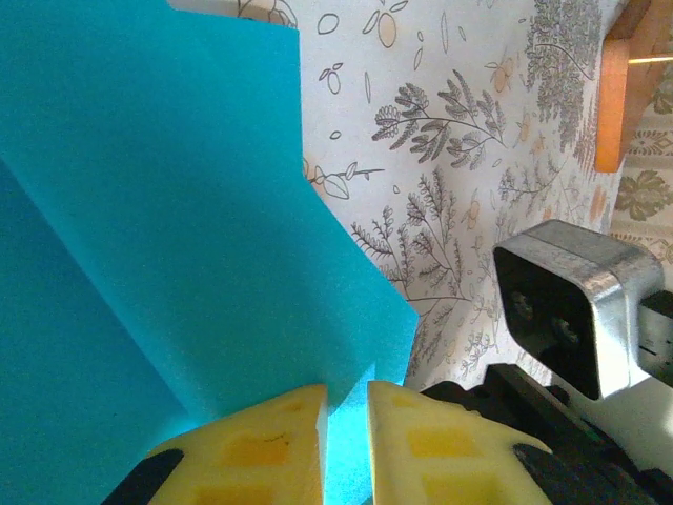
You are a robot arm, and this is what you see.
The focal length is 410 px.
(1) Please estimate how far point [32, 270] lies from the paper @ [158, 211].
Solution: 2.2 cm
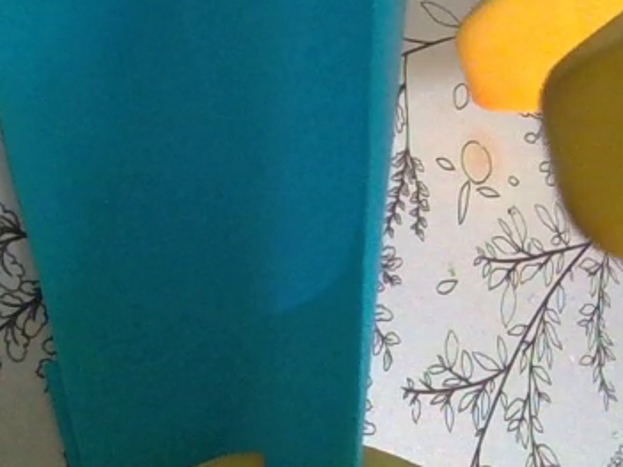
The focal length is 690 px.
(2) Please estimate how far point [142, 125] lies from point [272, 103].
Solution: 1.8 cm
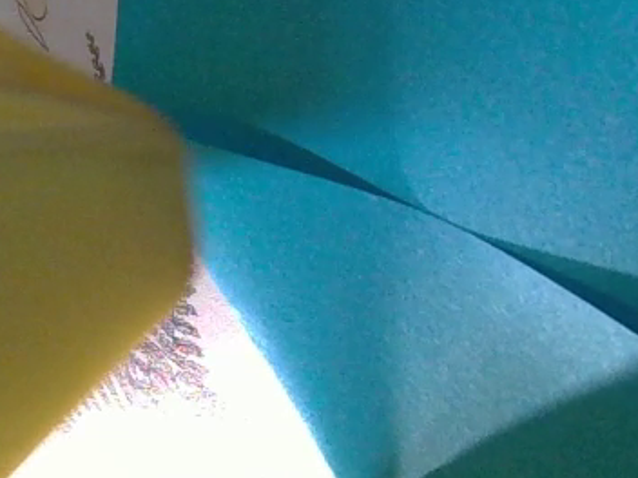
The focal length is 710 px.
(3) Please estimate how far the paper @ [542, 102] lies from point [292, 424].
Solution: 6.0 cm
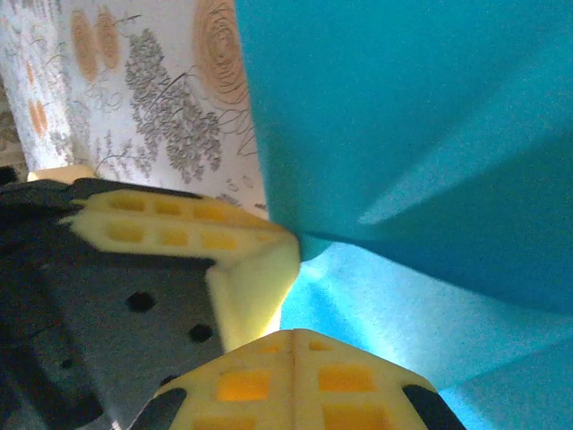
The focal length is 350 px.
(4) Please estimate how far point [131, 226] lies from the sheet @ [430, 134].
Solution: 7.6 cm
